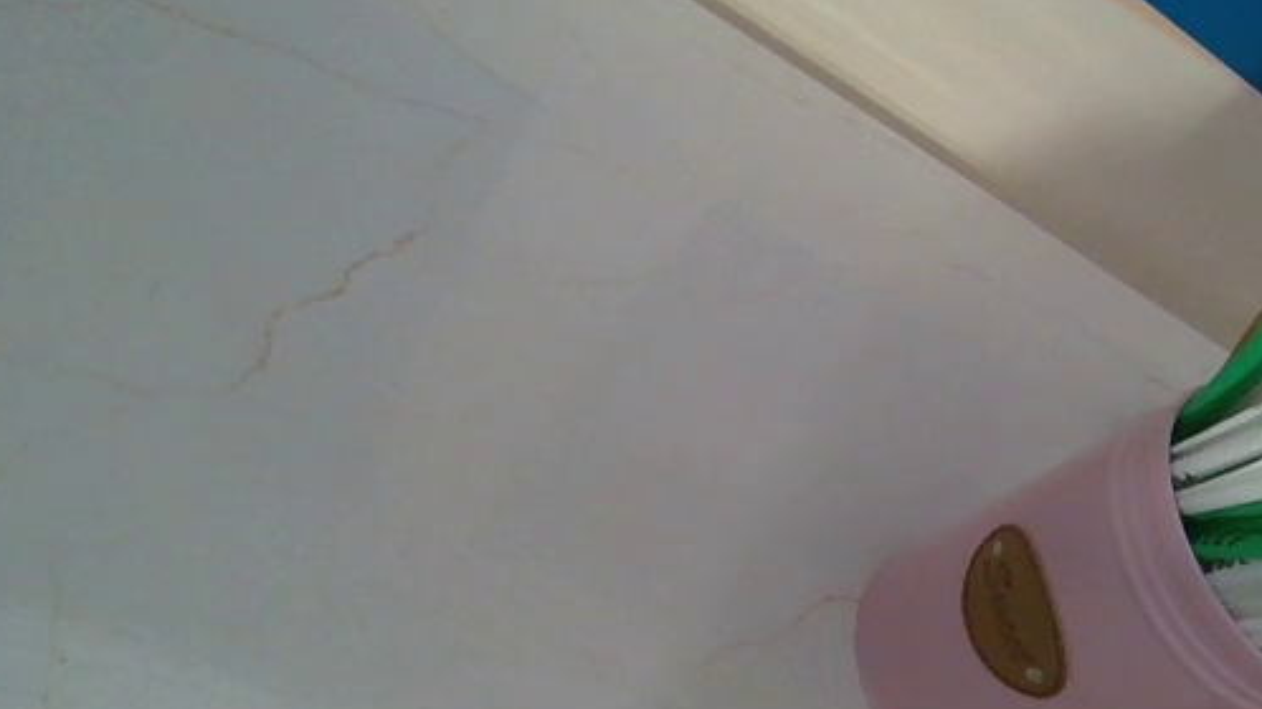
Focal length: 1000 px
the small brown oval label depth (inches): 12.8
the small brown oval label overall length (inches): 2.1
